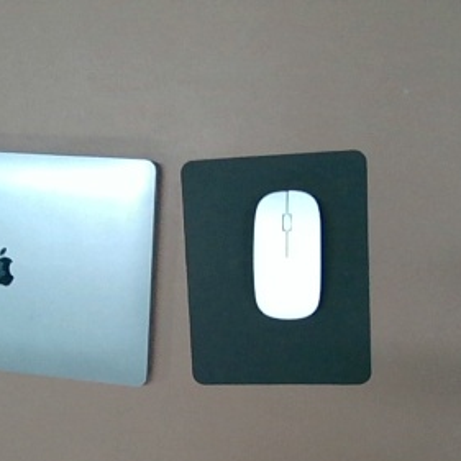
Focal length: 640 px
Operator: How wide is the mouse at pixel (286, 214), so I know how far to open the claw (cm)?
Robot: Close to 5.9 centimeters.
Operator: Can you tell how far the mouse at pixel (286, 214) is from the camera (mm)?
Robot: Approximately 554 millimeters.
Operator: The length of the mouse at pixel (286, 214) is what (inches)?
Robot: Roughly 4.4 inches.
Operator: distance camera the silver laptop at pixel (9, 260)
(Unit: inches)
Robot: It's roughly 24.1 inches from the lens.
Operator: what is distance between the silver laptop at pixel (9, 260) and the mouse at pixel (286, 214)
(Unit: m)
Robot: Estimated: 0.268 meters.
